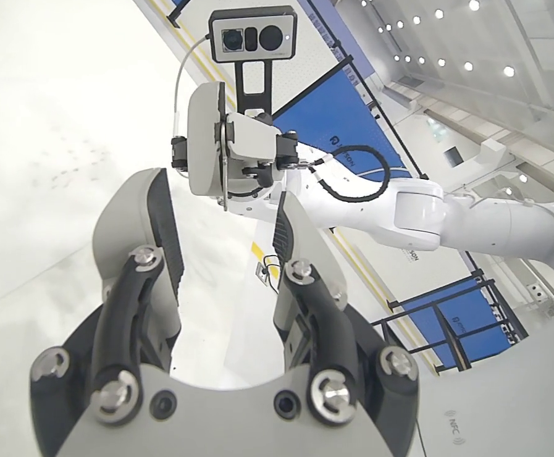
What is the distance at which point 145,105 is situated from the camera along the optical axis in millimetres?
461

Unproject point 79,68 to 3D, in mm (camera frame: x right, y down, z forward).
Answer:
(-275, -223, 354)

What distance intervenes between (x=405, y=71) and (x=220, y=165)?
909.9 cm

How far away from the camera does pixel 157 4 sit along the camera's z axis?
2.479 metres

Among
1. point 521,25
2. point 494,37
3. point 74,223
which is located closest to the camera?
point 74,223

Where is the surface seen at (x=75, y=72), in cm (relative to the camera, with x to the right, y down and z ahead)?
(-27.4, -21.2, 34.5)

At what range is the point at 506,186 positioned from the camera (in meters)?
5.995

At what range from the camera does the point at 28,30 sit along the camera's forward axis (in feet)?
0.986

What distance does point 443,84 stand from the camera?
7.335 m

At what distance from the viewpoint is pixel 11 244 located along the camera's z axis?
0.696 ft

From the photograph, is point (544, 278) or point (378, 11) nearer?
point (544, 278)

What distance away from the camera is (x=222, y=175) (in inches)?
6.01

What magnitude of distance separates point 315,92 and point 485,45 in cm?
504.8

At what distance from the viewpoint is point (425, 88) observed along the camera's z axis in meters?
7.481

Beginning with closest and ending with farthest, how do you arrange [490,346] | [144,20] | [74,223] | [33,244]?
[33,244] < [74,223] < [144,20] < [490,346]

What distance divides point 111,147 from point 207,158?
0.930ft

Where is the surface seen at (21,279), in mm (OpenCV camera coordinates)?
(-207, 44, 212)

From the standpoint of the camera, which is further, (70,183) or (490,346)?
(490,346)

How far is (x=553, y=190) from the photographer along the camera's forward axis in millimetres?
5460

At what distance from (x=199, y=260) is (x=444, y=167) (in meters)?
6.921

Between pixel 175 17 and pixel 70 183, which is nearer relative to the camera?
pixel 70 183

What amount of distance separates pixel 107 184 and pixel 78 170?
37mm

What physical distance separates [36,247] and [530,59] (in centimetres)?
734.9
